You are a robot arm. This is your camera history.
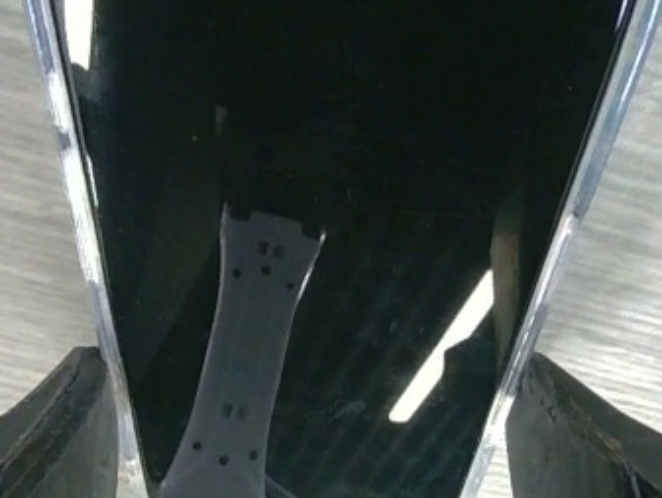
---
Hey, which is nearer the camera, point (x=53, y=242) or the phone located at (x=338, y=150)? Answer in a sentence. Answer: The nearer to the camera, of point (x=53, y=242) and the phone located at (x=338, y=150), is the phone located at (x=338, y=150).
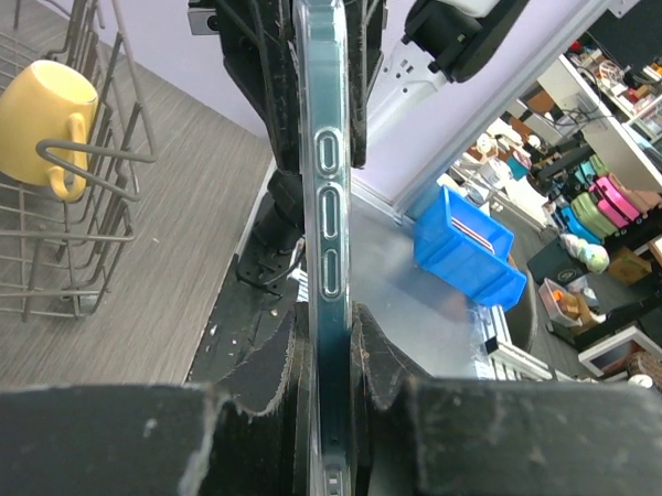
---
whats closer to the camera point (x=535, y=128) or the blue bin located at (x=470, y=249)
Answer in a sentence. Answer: Out of point (x=535, y=128) and the blue bin located at (x=470, y=249), closest to the camera is the blue bin located at (x=470, y=249).
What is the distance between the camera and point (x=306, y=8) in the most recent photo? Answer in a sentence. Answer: The estimated depth of point (x=306, y=8) in the most recent photo from the camera is 9.3 cm.
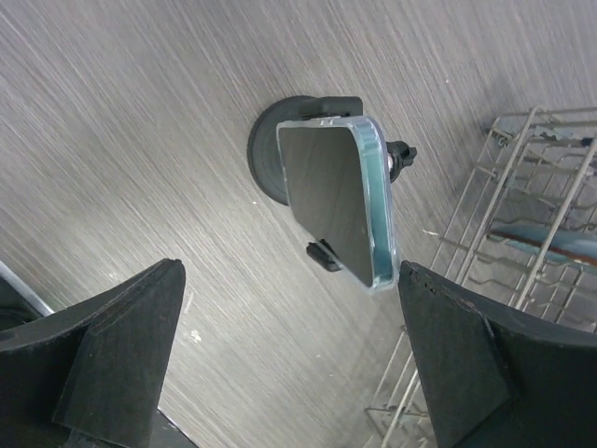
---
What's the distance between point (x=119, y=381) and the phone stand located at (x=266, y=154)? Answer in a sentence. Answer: The vector from point (x=119, y=381) to the phone stand located at (x=266, y=154) has a length of 28.7 cm.
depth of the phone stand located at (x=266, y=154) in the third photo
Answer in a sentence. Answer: Judging by eye, the phone stand located at (x=266, y=154) in the third photo is 35.8 cm from the camera.
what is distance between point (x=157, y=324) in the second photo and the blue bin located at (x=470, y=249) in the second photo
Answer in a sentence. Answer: The segment joining point (x=157, y=324) in the second photo and the blue bin located at (x=470, y=249) in the second photo has a length of 57.0 cm.
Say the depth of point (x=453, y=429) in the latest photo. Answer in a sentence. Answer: Along the camera's viewing axis, point (x=453, y=429) in the latest photo is 9.9 cm out.
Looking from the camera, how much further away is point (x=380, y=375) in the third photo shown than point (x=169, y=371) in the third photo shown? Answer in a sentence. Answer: Measured from the camera, point (x=380, y=375) in the third photo shown sits behind point (x=169, y=371) in the third photo shown by 8.3 cm.
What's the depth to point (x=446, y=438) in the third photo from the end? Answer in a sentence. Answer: The camera depth at point (x=446, y=438) in the third photo from the end is 14.1 cm.
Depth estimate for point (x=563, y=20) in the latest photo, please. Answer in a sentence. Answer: Seen from the camera, point (x=563, y=20) in the latest photo lies at a depth of 43.7 cm.
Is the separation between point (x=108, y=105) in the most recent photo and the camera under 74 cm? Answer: yes
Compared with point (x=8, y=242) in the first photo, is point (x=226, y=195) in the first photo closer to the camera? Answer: yes
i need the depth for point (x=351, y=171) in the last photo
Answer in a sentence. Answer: The camera depth at point (x=351, y=171) in the last photo is 15.2 cm.
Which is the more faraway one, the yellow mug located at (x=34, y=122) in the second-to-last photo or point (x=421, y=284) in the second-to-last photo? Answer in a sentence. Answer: Between the yellow mug located at (x=34, y=122) in the second-to-last photo and point (x=421, y=284) in the second-to-last photo, the more distant from the lens is point (x=421, y=284) in the second-to-last photo.
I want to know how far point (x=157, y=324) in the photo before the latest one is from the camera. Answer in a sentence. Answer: Looking through the camera, point (x=157, y=324) in the photo before the latest one is about 47.3 cm away.
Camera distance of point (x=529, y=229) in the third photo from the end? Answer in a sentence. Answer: Relative to the camera, point (x=529, y=229) in the third photo from the end sits at a depth of 10.9 cm.
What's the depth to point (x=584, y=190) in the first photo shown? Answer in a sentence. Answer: The z-distance from the camera to point (x=584, y=190) in the first photo shown is 10.5 cm.
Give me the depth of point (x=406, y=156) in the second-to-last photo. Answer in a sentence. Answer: Measured from the camera, point (x=406, y=156) in the second-to-last photo is 88.9 cm away.
